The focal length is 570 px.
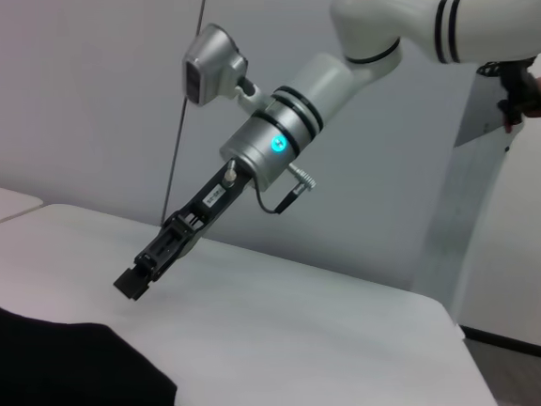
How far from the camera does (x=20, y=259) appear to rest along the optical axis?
1.978 ft

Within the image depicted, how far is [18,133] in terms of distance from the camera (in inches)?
32.80

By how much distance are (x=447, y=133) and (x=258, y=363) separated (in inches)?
18.03

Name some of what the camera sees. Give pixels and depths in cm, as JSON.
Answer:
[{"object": "white post", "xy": [459, 212], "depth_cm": 198.5}]

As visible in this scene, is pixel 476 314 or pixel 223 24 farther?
pixel 476 314

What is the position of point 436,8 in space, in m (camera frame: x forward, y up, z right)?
(0.495, 0.165, 0.140)

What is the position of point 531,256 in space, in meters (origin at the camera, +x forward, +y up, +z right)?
(2.090, -0.190, 0.930)

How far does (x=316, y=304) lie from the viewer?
67.4 cm

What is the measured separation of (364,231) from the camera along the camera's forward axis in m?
0.83

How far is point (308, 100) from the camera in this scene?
52.0 cm

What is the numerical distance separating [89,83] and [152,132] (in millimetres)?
111

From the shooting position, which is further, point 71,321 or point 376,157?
point 376,157

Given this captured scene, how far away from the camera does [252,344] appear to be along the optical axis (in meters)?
0.54

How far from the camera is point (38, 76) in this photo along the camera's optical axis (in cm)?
81.4

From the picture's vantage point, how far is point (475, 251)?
2.04 m

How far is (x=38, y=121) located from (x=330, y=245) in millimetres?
461

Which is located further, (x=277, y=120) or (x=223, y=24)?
(x=223, y=24)

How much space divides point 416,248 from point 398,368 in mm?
298
